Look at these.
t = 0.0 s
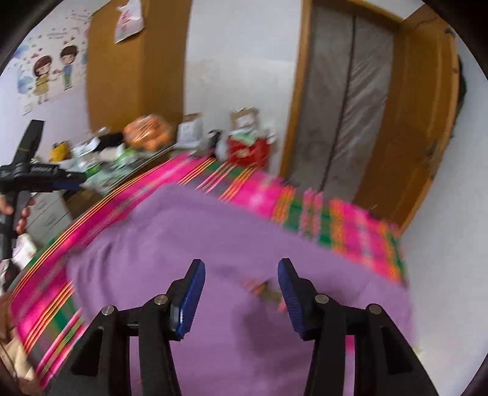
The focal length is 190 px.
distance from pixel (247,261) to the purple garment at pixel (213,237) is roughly 7.2 cm
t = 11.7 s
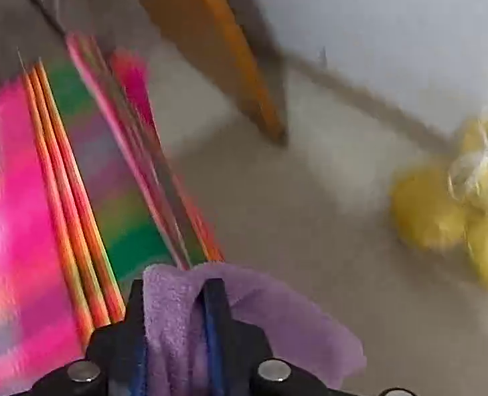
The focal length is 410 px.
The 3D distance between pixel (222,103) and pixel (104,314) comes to 117.3 cm.
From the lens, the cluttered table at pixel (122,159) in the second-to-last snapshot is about 80.4 cm away.
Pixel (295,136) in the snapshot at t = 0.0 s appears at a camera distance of 143.4 cm.
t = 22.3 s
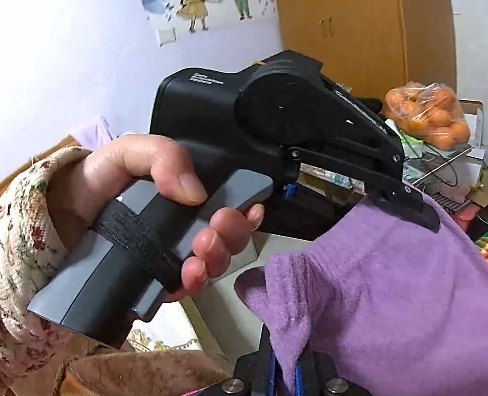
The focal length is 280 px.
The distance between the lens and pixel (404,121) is 75.9 cm.
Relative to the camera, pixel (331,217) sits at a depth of 18.0 cm.
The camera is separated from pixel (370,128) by 12.6 cm.
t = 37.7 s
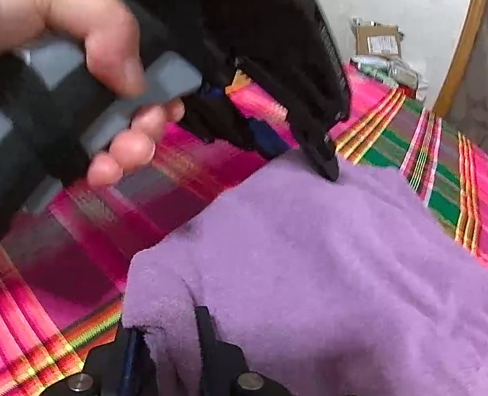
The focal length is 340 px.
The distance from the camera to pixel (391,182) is 22.0 cm.
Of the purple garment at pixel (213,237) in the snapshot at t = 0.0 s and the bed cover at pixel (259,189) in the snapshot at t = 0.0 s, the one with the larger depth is the bed cover.
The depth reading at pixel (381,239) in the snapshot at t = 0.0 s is 33.5 cm.
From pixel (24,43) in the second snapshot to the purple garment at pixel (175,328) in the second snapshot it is 188.5 cm.
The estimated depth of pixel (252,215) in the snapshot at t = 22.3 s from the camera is 12.9 cm.
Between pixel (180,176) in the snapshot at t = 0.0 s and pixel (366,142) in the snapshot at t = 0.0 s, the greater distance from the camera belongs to pixel (366,142) in the snapshot at t = 0.0 s.
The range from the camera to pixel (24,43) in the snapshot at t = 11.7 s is 155.7 cm.
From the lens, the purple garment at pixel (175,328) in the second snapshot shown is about 9.8 cm away.
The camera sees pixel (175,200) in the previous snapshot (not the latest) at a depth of 10.5 cm.
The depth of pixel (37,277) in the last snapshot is 13.4 cm.
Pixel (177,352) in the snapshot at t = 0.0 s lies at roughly 16.8 cm from the camera.
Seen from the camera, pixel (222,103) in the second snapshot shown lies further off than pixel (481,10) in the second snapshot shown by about 73.5 cm.
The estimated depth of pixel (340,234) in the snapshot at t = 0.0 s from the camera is 34.4 cm.
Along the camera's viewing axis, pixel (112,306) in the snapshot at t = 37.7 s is 13.5 cm out.
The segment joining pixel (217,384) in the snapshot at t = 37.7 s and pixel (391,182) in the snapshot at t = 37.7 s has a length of 19.2 cm.
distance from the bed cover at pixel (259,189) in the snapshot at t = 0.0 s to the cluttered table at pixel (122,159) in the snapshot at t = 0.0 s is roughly 79.2 cm
